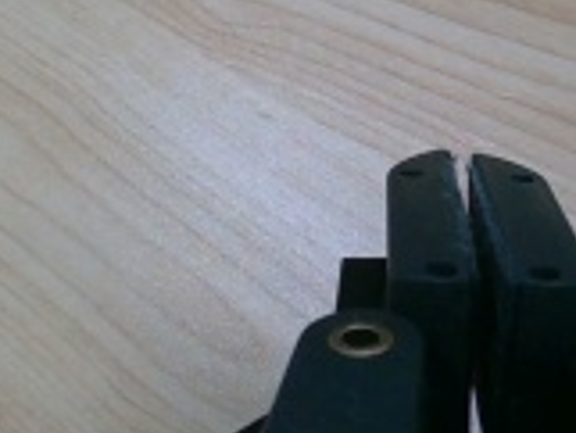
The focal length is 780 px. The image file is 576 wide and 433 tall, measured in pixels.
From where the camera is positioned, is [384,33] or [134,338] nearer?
[134,338]

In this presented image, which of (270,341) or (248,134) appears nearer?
(270,341)

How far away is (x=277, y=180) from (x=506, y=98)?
5.4 centimetres

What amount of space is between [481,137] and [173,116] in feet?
0.208

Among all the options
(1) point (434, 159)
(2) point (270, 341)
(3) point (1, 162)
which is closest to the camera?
(1) point (434, 159)

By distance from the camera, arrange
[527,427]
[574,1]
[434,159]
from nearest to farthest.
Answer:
[527,427] → [434,159] → [574,1]

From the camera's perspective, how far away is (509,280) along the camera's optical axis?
73 millimetres

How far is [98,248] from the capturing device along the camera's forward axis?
147mm

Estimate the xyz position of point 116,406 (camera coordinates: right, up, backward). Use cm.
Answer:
(-2.7, -3.0, -13.1)

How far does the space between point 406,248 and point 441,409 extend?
0.054ft

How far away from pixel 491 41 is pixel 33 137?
10.0 centimetres

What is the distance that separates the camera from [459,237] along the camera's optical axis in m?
0.082

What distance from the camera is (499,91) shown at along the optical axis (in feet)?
0.543

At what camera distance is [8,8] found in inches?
7.09

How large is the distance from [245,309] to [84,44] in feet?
0.240

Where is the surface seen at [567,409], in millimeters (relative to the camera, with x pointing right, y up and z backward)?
(28, -19, -75)

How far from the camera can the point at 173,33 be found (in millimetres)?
176

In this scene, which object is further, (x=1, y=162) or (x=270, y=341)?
(x=1, y=162)

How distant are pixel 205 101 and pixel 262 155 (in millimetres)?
18

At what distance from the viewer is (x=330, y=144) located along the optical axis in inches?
6.24

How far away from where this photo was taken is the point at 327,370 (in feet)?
0.221

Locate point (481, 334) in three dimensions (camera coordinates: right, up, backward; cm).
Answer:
(2.1, -1.3, -8.2)

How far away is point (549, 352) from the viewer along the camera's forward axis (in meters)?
0.073
